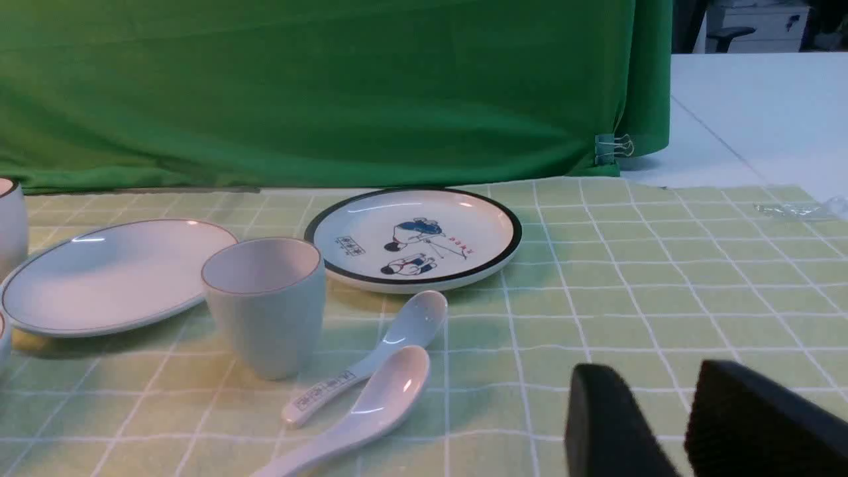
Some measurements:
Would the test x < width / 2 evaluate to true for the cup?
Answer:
Yes
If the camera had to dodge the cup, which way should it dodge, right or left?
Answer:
Right
